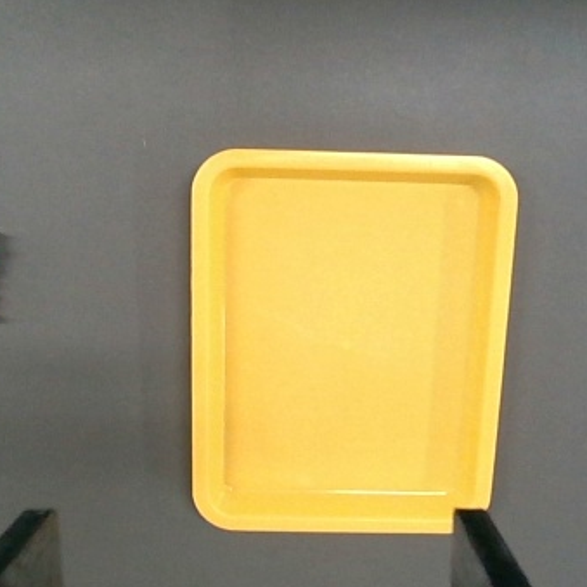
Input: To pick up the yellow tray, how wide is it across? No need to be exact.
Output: 27 centimetres.
